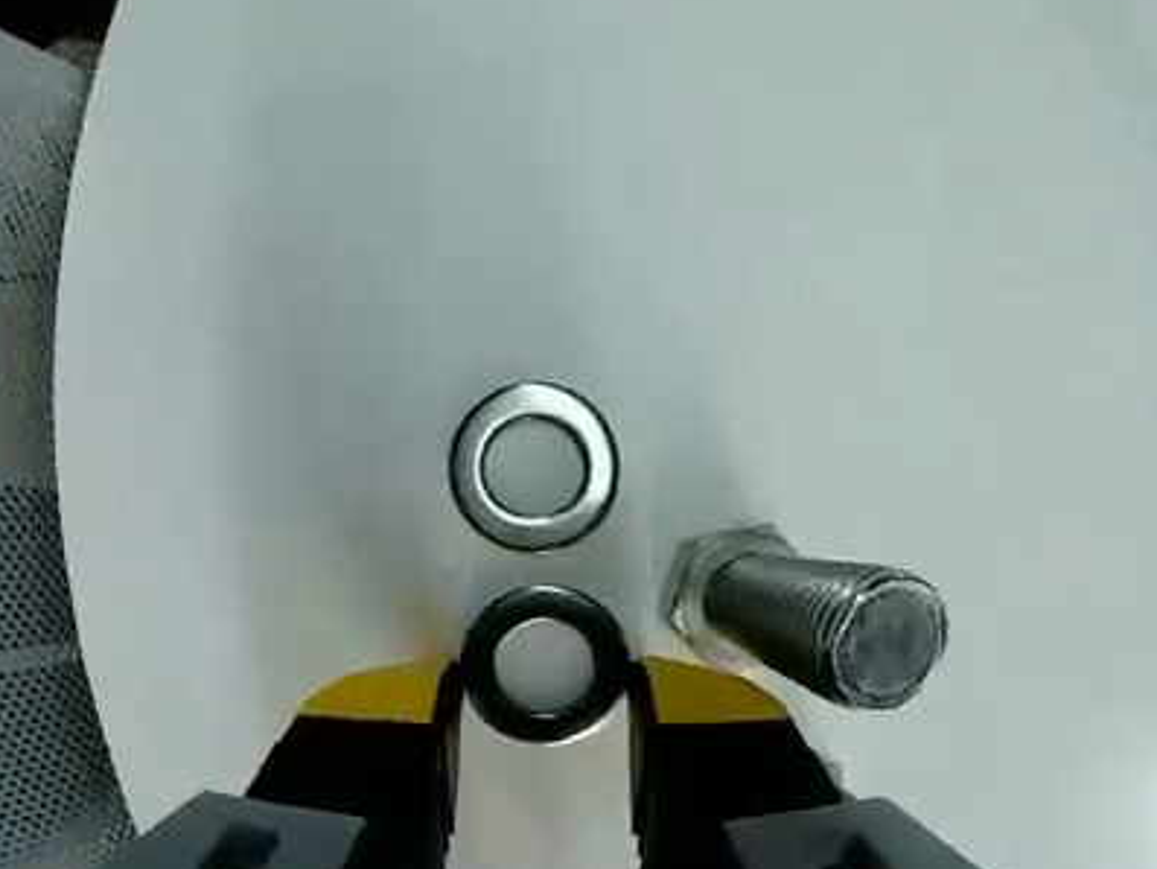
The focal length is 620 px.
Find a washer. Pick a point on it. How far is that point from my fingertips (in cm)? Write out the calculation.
Where the fingertips would meet: pixel (570, 647), depth ≈ 12.8 cm
Washer: pixel (552, 403), depth ≈ 13.7 cm
Ahead = object depth − fingertip depth = 13.7 − 12.8 = 0.9 cm
Right of the fingertips ≈ -0.4 cm
Down from the fingertips ≈ -5.4 cm
Distance = √(ahead² + right² + down²) = √(0.9² + (-0.4)² + (-5.4)²) = 5.5 cm
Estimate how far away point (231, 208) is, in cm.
15.2
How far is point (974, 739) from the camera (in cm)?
11.5
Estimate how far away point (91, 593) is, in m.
0.130
